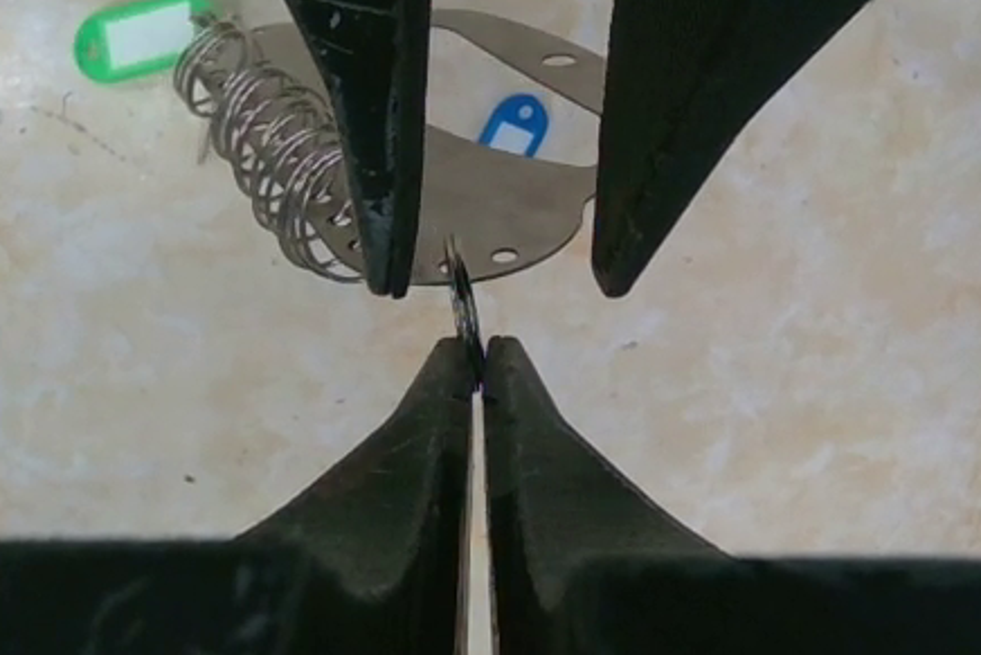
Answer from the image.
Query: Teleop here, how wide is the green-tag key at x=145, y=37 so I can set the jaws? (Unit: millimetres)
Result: Around 23 millimetres, I'd say.
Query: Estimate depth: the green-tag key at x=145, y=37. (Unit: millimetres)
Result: Its depth is about 309 millimetres.
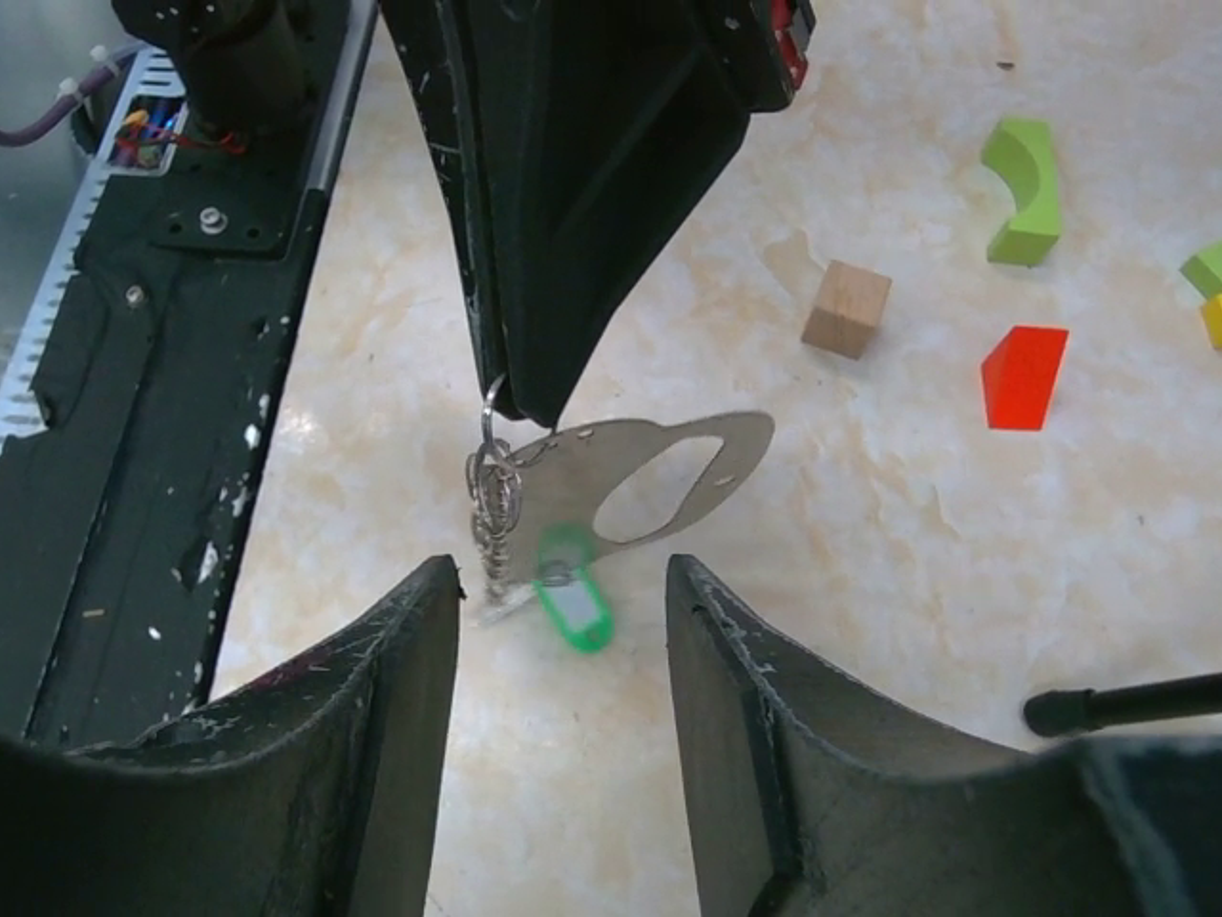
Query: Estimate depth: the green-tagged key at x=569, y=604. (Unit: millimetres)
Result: Its depth is about 346 millimetres.
